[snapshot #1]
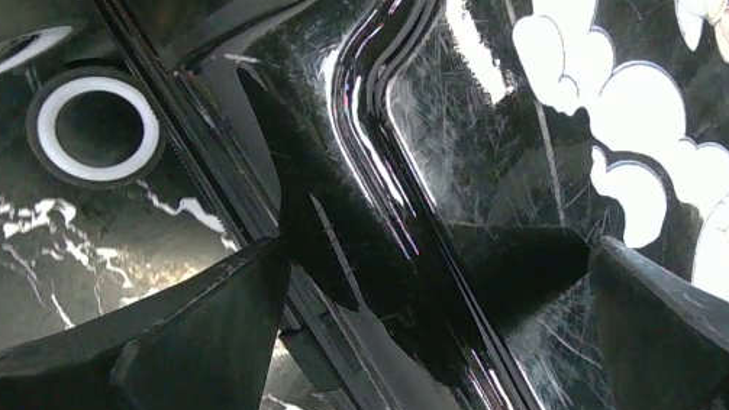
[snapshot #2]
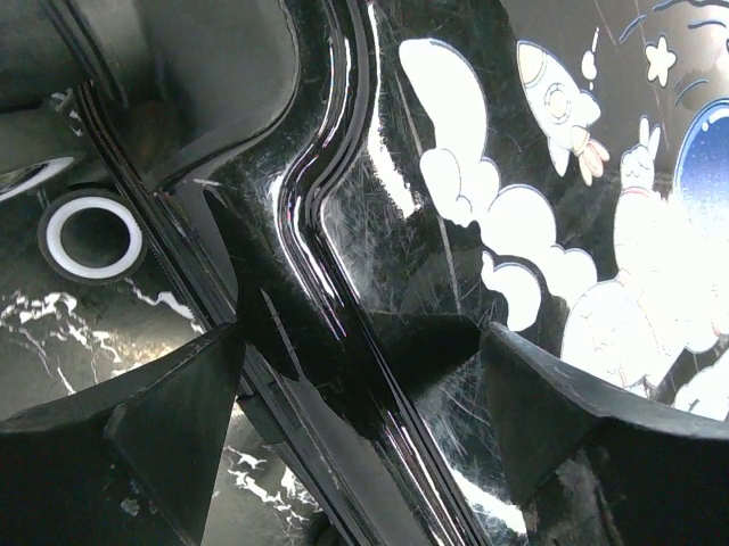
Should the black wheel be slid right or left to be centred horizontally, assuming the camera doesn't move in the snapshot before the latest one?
right

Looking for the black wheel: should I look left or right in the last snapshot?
left

